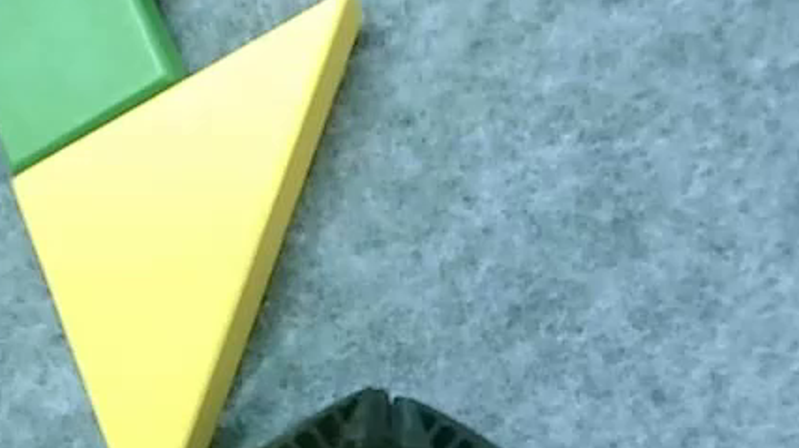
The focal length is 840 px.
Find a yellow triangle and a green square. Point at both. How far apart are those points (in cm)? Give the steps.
Yellow triangle: pixel (156, 218), depth ~ 14.0 cm
Green square: pixel (70, 47), depth ~ 15.0 cm
Difference in the image plane ~ 3.6 cm
Depth difference = 15.0 - 14.0 = 1.0 cm
Straight-line distance = sqrt(difference in the image plane**2 + depth difference**2) = sqrt(3.6**2 + 1.0**2) = 3.7 cm
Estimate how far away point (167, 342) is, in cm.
13.7
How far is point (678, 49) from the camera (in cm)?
13.4
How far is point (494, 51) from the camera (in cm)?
14.1
